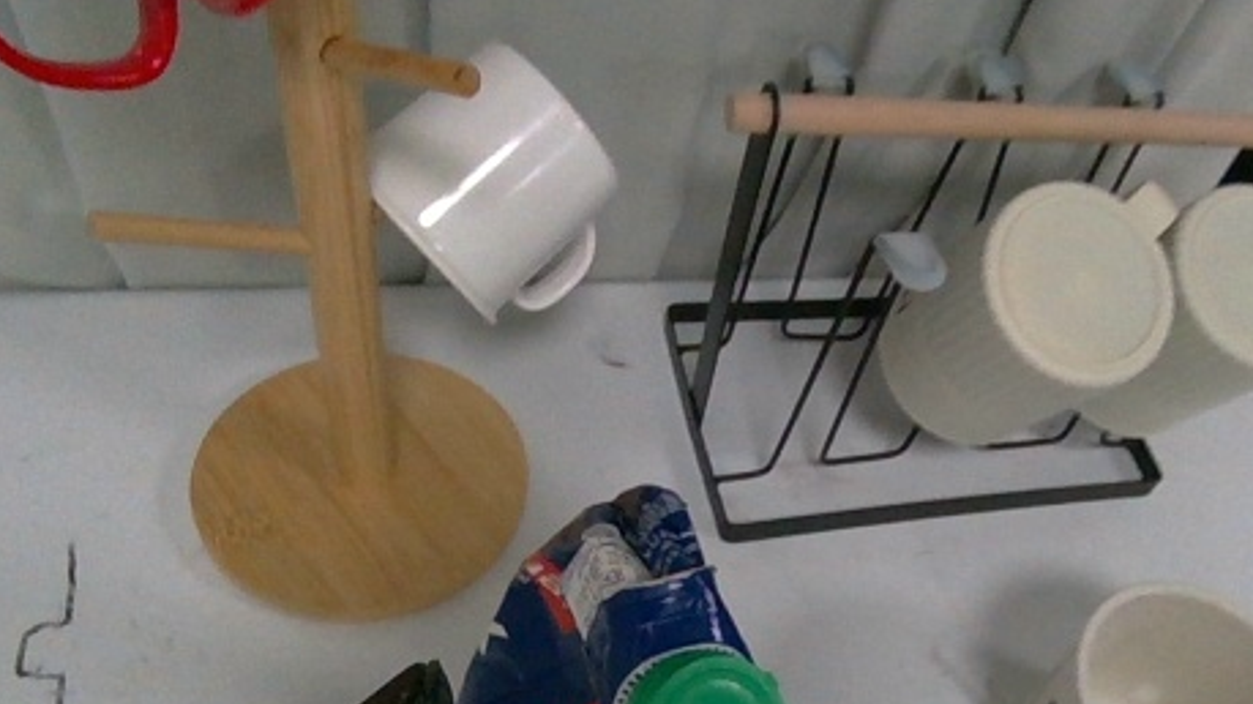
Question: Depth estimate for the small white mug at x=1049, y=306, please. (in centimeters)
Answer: Its depth is about 37.3 cm.

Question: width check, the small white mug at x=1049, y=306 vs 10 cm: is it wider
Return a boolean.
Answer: false

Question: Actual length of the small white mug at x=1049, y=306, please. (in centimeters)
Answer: My estimate is 11.7 cm.

